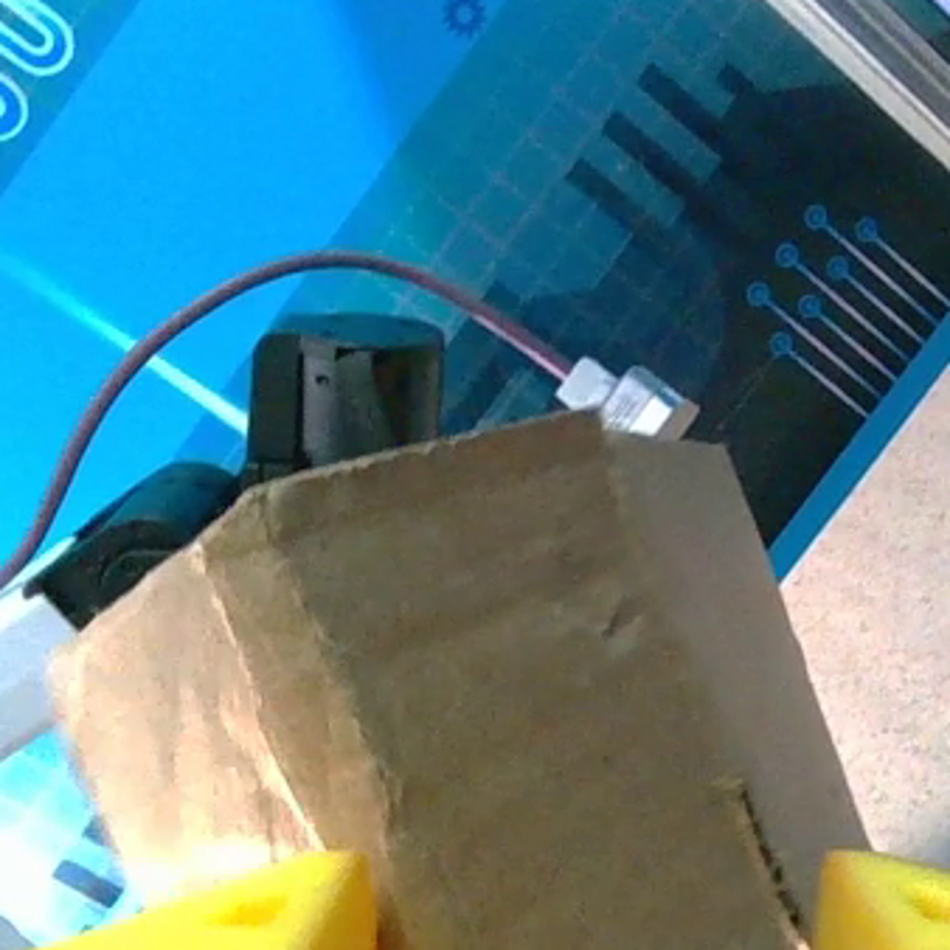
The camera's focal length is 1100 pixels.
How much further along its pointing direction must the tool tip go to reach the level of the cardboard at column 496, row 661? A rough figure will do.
approximately 2 cm
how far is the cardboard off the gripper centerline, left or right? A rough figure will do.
left 1 cm
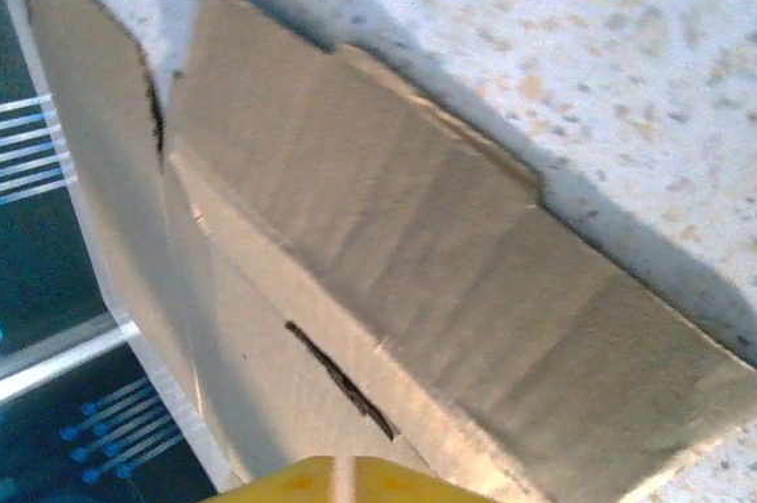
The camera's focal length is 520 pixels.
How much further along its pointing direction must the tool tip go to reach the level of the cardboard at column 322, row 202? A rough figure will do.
approximately 6 cm
